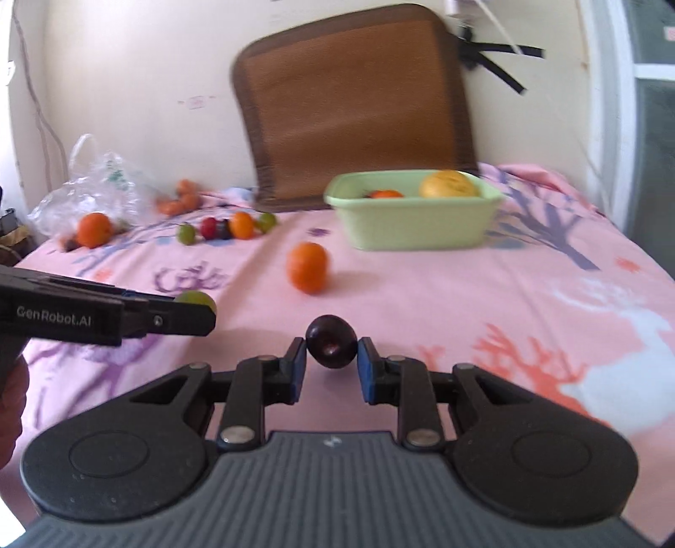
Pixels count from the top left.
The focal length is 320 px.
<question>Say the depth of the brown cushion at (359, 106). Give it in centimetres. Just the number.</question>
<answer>46.0</answer>
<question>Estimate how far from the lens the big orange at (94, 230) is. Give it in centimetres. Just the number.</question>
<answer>42.8</answer>
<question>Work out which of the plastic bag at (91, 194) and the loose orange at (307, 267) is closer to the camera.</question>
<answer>loose orange</answer>
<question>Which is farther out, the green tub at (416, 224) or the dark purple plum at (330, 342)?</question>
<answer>green tub</answer>
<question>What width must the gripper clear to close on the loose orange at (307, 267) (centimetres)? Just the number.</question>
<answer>3.2</answer>
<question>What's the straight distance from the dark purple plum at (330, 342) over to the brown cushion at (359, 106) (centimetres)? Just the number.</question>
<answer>44.2</answer>
